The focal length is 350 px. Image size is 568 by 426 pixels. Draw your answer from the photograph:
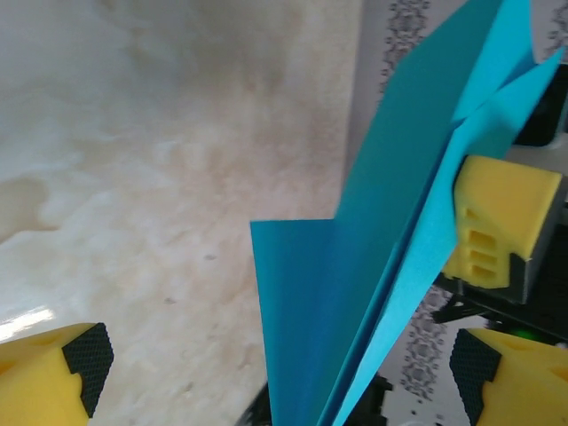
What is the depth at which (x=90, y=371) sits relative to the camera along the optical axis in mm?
87

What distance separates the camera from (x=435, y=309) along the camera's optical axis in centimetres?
71.1

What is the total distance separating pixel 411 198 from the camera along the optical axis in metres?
0.119

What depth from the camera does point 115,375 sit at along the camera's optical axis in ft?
0.698

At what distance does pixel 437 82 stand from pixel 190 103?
0.163 metres

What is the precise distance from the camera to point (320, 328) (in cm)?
12.5

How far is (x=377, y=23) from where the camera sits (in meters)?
0.686

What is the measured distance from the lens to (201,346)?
0.978 feet

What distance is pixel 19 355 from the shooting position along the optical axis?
0.073 m

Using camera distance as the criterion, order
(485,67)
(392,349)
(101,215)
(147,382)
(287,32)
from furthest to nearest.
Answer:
(392,349) → (287,32) → (147,382) → (101,215) → (485,67)

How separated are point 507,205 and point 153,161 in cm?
18.4

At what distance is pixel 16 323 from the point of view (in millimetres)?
153

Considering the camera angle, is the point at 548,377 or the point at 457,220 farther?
the point at 457,220

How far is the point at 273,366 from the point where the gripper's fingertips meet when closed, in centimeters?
3.4

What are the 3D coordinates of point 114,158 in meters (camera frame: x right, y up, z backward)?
(-0.088, 0.031, -0.187)

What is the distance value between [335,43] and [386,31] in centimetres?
24.0

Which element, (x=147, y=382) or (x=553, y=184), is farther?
(x=147, y=382)

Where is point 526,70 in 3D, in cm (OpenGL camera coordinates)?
(10.6, 6.2, -14.7)

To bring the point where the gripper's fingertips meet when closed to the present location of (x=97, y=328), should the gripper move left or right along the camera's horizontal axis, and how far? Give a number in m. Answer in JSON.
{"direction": "left", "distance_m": 0.048}

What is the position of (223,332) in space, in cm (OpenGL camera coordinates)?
(-5.2, -11.1, -33.2)

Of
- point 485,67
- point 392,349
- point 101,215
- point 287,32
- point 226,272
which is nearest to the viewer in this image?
point 485,67

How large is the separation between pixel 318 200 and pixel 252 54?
0.955ft

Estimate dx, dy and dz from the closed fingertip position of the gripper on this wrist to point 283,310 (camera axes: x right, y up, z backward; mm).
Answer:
(1, 1, -31)

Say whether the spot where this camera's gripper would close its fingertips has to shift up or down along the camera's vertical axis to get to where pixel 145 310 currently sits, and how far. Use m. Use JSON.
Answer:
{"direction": "down", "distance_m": 0.028}

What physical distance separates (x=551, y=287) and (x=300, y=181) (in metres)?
0.331

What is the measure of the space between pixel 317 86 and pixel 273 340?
1.341ft

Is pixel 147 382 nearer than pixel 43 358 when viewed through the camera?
No
